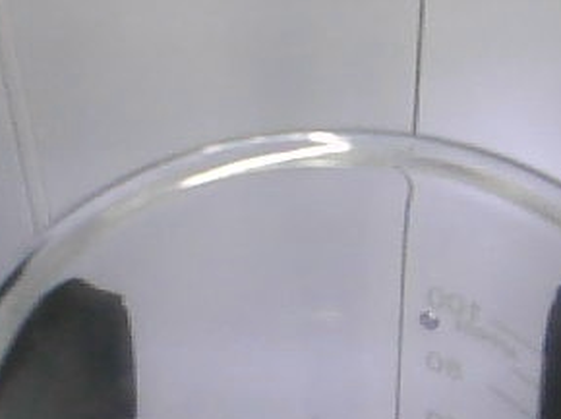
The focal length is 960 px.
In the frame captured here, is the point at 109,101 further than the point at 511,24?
Yes

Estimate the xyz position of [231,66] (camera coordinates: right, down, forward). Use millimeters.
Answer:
(-44, -128, 858)

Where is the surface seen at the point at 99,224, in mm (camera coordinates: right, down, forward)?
(-21, 2, 113)

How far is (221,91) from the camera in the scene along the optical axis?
88.0cm

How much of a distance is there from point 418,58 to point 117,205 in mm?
685

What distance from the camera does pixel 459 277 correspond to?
0.374 feet

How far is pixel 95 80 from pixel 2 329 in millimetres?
862

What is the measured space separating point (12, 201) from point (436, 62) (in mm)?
552

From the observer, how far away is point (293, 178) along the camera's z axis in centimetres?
11.9

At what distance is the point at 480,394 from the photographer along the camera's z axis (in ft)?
0.390

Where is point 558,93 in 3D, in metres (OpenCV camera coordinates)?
(0.217, -0.090, 0.736)

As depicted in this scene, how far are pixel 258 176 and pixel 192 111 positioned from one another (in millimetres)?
802

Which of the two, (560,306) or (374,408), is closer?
(560,306)

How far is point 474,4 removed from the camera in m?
0.723

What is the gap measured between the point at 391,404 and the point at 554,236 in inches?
29.26

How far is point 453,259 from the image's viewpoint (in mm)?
114

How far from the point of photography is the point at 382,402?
83.1cm

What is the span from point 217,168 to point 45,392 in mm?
31

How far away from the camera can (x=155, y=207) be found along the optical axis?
11.4 cm

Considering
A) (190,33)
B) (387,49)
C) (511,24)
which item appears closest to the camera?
(511,24)

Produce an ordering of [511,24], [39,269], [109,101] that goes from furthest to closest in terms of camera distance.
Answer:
[109,101]
[511,24]
[39,269]

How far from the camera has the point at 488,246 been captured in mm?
113

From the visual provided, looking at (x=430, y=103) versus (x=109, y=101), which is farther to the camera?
(x=109, y=101)
